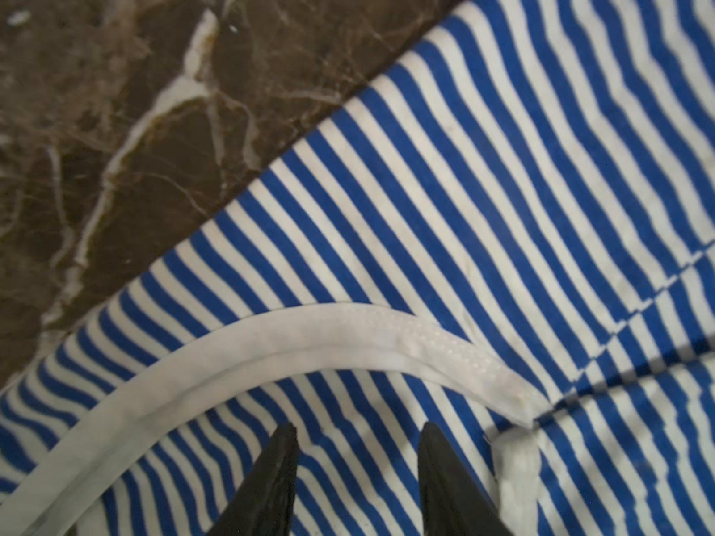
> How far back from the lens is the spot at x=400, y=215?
Roughly 9.1 cm.
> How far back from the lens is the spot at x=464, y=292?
Roughly 9.4 cm.
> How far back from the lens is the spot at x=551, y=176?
Roughly 8.9 cm.
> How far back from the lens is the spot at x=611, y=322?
Roughly 9.4 cm.
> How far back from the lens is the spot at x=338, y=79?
Roughly 9.2 cm.
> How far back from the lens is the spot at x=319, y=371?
Roughly 10.2 cm.
